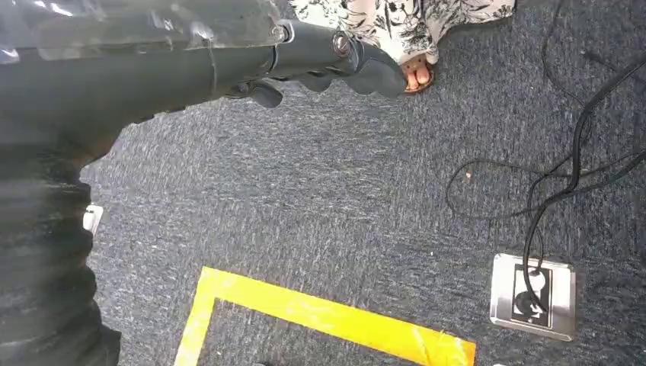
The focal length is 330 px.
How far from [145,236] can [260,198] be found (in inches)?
14.17

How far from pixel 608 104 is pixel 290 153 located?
0.596 m

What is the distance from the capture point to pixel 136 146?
0.976 meters

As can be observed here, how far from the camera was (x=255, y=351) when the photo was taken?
2.133ft

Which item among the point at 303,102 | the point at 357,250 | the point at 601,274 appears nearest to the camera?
the point at 601,274

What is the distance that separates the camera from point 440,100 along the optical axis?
25.58 inches

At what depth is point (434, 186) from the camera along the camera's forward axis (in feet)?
1.989

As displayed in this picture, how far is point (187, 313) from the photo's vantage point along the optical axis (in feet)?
2.421

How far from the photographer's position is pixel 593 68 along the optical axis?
55.8cm

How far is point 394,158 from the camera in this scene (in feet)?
2.141

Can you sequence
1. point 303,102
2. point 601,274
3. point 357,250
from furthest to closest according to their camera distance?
point 303,102, point 357,250, point 601,274

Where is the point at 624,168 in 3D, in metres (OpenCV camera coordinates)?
(0.459, -0.024, 0.500)

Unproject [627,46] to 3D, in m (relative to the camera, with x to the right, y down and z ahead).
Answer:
(0.506, -0.235, 0.548)

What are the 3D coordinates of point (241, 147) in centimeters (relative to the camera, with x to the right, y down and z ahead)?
(-21.7, -9.2, 81.5)

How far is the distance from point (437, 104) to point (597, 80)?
262 millimetres

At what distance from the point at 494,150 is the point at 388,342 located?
0.388m

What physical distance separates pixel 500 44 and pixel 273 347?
0.742 meters

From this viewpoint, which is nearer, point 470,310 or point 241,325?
point 470,310

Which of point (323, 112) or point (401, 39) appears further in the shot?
point (323, 112)

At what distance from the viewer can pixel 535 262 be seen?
0.508m

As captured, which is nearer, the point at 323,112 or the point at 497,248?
the point at 497,248

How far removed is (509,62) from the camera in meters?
0.617

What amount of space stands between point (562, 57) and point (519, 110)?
0.123 metres
